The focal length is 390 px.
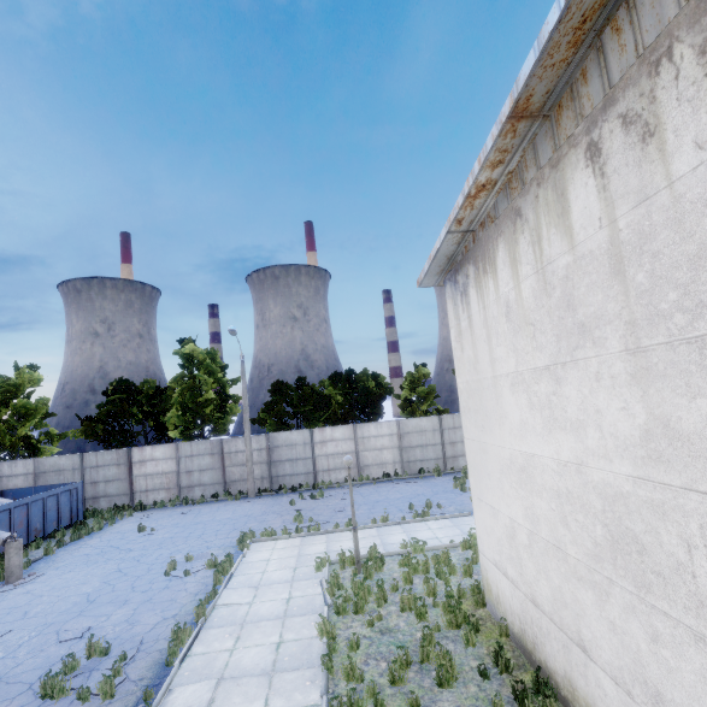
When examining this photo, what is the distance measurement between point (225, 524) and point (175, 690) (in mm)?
11533

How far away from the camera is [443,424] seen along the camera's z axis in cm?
2597

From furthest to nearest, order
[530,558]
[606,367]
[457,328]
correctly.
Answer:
[457,328] → [530,558] → [606,367]

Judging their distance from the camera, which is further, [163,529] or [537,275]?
[163,529]

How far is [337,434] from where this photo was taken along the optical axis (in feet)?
84.0

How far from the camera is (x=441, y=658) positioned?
270 inches

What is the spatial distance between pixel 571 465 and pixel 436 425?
69.4 feet

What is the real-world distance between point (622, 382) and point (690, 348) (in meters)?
0.90

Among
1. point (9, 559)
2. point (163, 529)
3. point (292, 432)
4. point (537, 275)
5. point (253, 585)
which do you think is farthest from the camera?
point (292, 432)

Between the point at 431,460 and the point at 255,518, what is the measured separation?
12.2 m

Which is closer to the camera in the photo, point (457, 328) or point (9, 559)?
point (457, 328)

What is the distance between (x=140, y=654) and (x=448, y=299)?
10.9 m

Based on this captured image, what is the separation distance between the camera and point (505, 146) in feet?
18.2

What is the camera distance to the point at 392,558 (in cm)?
1231

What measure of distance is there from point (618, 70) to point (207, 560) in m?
15.4

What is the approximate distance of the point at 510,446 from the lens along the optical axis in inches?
276

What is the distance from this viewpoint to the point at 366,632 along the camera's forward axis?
8.40 m

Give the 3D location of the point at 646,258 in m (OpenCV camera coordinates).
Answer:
(2.87, -0.92, 3.79)

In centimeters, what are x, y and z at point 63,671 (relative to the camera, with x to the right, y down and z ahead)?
(-576, 632, 751)

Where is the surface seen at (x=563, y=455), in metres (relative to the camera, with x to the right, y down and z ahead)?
(2.96, 1.46, 5.40)

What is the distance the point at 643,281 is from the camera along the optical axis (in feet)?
12.6

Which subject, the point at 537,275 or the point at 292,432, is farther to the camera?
the point at 292,432

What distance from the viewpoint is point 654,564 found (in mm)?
3951
